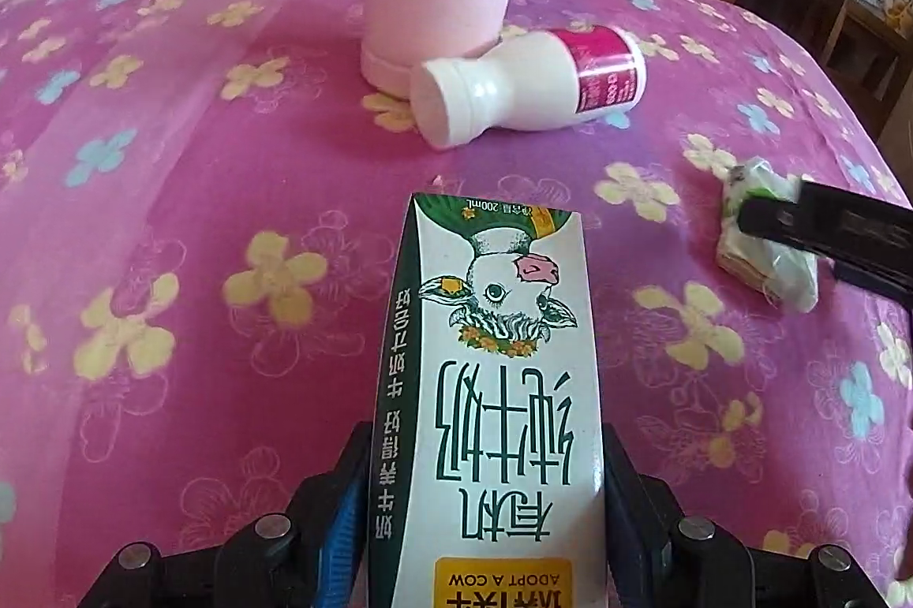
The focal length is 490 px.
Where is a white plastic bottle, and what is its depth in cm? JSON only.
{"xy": [540, 80], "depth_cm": 18.7}
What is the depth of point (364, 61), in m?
0.212
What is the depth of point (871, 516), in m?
0.151
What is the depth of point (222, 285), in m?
0.151
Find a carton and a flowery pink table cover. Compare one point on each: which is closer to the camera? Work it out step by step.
Carton: pixel (488, 596), depth: about 8.1 cm
Flowery pink table cover: pixel (132, 126), depth: about 18.3 cm
Compare the depths: 8.1 < 18.3
Closer to the camera: carton
